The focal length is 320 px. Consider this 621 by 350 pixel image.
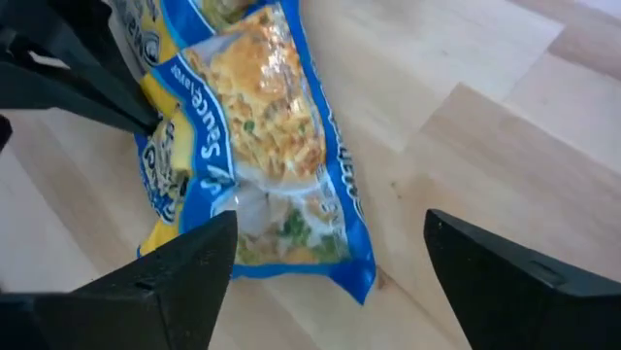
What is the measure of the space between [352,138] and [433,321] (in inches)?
3.51

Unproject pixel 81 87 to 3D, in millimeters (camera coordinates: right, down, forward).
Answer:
(-116, -43, 160)

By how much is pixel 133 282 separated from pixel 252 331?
116 millimetres

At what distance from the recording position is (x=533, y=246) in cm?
12.7

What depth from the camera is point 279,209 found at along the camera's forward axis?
0.419ft

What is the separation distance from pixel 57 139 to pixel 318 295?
0.734ft

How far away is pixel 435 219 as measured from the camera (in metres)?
0.103

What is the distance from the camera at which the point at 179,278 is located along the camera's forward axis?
0.066 m

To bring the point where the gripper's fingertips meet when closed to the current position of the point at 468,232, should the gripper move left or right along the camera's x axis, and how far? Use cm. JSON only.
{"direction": "right", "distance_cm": 3.4}

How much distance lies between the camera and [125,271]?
0.065 meters

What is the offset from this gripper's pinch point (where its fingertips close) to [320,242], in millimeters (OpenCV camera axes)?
(-6, 9, 17)

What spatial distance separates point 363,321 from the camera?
0.144 meters

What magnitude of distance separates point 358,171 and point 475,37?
82mm

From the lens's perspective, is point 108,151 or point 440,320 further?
point 108,151

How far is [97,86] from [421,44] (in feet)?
0.531

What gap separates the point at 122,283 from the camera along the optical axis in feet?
0.197

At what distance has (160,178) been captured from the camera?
14.8cm

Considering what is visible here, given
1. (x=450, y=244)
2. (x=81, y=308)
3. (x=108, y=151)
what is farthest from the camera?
(x=108, y=151)

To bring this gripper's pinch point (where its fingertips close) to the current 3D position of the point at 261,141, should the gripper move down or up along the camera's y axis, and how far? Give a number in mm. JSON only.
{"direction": "up", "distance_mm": 32}

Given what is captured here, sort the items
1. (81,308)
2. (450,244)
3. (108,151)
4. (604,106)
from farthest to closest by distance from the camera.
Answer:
(108,151), (604,106), (450,244), (81,308)

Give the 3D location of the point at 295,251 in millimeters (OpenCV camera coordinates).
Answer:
(-6, 31, 128)

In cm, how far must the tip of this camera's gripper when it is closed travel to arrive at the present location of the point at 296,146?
4.0

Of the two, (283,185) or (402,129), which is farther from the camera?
(402,129)

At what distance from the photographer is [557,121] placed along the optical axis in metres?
0.130

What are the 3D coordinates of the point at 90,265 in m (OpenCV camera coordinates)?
(-0.141, 0.060, 0.203)

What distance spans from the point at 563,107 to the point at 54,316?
0.558ft
